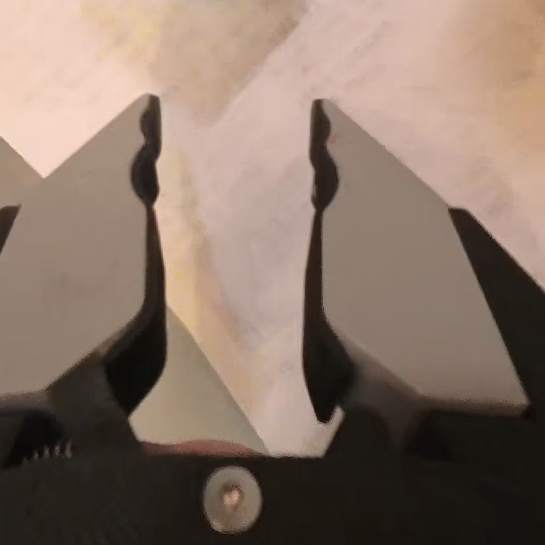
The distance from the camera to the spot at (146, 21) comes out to 5 in.
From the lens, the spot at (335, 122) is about 4 in away.
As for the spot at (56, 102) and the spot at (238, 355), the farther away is the spot at (238, 355).
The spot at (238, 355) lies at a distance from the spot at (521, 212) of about 4 in.
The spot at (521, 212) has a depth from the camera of 6 in.
